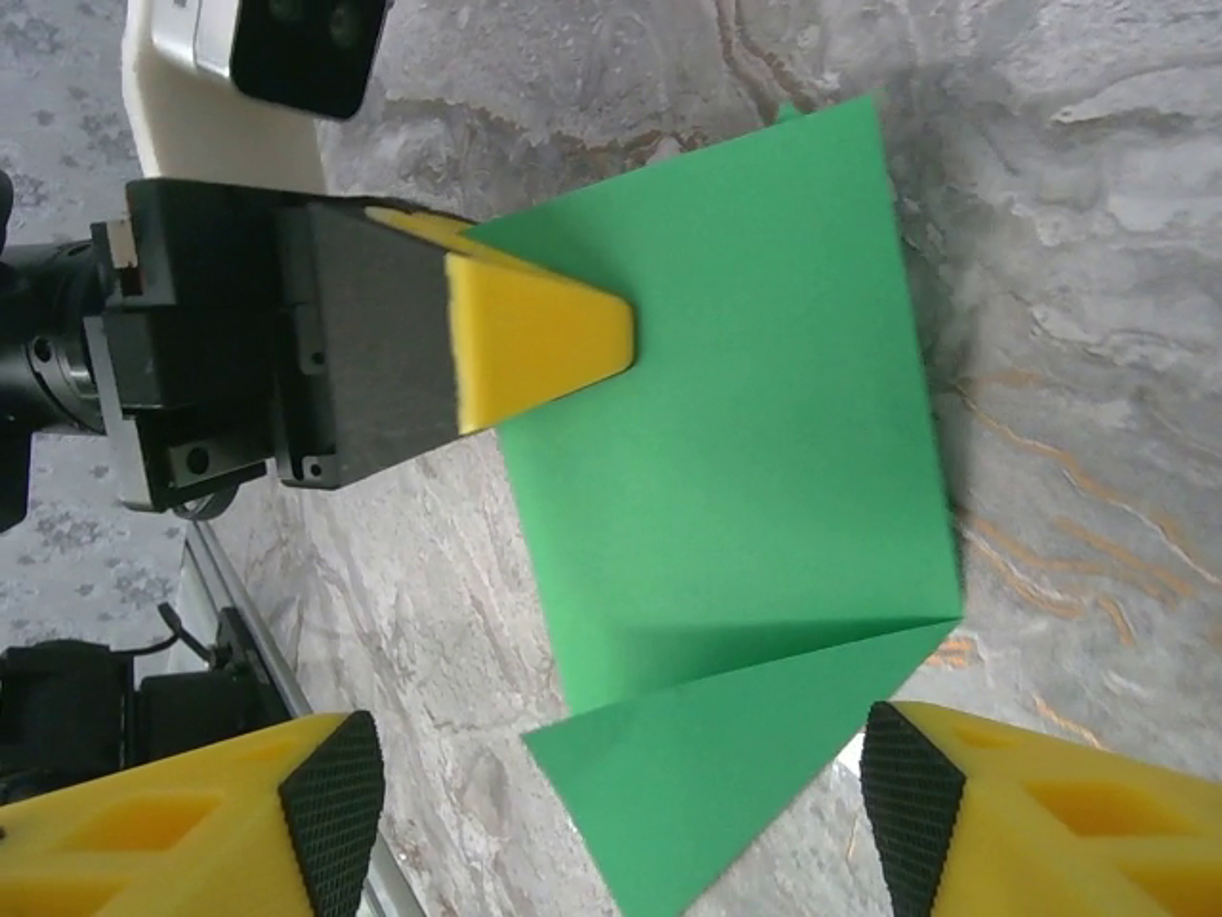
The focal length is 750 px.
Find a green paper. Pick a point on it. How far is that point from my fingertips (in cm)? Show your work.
Where the fingertips would meet: at (622, 741), depth: about 9.3 cm
Green paper: at (732, 505), depth: about 15.8 cm
Ahead = object depth - fingertip depth = 15.8 - 9.3 = 6.5 cm
Right of the fingertips: about 2.4 cm
Down from the fingertips: about -2.6 cm
Total distance = sqrt(ahead^2 + right^2 + down^2) = sqrt(6.5^2 + 2.4^2 + (-2.6)^2) = 7.4 cm
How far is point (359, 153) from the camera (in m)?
0.425
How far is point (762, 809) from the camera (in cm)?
15.2
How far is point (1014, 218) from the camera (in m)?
0.140
